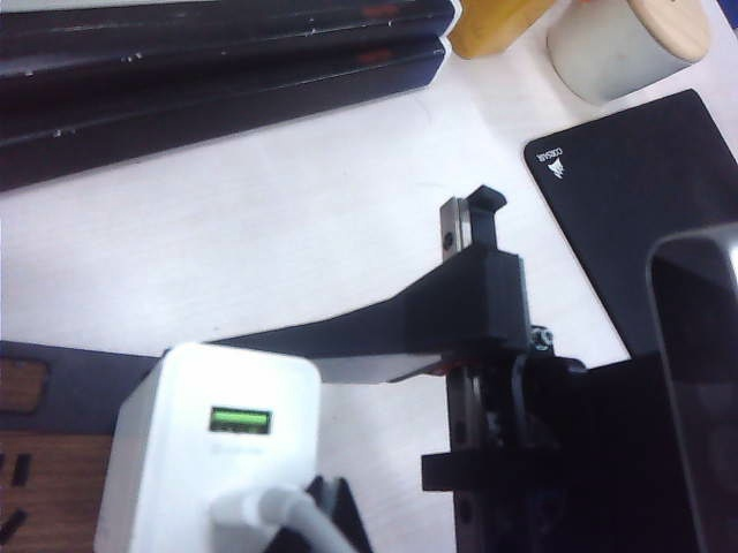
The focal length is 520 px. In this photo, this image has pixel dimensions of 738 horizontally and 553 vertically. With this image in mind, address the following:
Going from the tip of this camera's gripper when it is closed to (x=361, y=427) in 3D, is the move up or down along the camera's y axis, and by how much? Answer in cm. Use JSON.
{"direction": "down", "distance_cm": 2.7}

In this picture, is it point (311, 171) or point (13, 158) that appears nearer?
point (13, 158)

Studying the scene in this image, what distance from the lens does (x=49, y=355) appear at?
0.503 feet

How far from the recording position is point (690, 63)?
13.92 inches

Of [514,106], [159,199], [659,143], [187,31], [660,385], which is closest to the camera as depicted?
[660,385]

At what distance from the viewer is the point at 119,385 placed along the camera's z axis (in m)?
0.159

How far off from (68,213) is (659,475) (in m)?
0.209

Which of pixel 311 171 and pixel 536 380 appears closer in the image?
pixel 536 380

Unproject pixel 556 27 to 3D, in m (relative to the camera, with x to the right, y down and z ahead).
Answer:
(0.125, -0.177, 0.371)

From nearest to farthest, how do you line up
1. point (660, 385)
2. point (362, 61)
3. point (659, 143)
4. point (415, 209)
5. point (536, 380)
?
point (660, 385) → point (536, 380) → point (362, 61) → point (415, 209) → point (659, 143)

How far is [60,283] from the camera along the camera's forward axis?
0.189 metres

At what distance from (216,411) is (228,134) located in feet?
0.517

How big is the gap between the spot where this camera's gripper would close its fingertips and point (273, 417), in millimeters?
19

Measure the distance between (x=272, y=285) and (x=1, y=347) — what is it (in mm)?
100

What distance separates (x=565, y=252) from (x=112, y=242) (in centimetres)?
25.1

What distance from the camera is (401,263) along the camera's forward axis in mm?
261

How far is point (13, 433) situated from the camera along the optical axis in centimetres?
14.3

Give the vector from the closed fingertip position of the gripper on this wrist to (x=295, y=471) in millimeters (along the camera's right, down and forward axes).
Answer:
(-7, 1, 10)

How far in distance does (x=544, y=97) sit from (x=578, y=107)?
3.4cm

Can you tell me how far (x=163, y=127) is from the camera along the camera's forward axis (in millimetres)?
200

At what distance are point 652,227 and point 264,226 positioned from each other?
281mm

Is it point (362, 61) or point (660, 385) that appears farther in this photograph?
point (362, 61)

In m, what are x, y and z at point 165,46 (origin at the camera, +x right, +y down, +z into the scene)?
(-0.075, -0.082, 0.185)

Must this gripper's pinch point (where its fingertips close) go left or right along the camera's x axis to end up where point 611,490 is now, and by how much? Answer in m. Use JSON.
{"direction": "right", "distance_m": 0.067}

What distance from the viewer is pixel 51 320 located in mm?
184

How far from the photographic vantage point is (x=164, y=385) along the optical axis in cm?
9.9

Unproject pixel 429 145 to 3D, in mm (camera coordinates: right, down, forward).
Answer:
(29, -75, 296)
